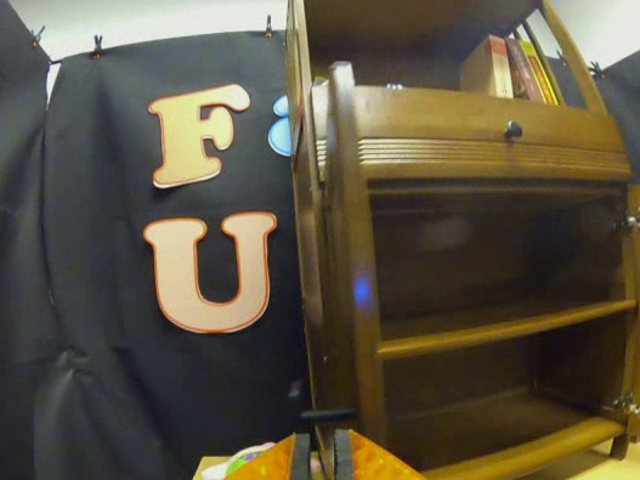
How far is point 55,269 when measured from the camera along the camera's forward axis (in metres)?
0.788

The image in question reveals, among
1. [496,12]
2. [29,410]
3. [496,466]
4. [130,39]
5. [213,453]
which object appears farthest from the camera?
[130,39]

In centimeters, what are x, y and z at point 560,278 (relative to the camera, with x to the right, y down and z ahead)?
(53.1, 8.9, 73.6)

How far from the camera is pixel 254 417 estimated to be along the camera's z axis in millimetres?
900

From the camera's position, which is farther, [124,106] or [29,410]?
[124,106]

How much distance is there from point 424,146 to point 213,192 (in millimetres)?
610

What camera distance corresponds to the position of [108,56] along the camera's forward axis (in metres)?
0.948

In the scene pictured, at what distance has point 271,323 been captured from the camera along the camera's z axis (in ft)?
3.018

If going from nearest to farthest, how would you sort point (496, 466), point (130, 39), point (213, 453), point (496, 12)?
point (496, 466) → point (496, 12) → point (213, 453) → point (130, 39)

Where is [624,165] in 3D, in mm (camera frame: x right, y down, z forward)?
(537, -159, 519)

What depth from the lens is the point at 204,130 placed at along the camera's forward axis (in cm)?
95.6

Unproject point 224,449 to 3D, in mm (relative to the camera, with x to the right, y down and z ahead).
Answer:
(-259, 636, 882)

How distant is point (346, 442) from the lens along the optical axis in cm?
11.8

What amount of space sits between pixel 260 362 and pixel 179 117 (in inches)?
29.99

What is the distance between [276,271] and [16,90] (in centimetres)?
90.8

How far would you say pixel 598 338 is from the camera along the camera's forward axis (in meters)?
0.598

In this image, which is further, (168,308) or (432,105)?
(168,308)

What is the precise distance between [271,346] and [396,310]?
332 mm

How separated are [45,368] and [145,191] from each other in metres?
0.555

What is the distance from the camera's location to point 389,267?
2.647 feet

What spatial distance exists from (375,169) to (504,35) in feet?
2.522

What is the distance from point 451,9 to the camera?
0.739 meters

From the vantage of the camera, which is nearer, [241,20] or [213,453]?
[213,453]
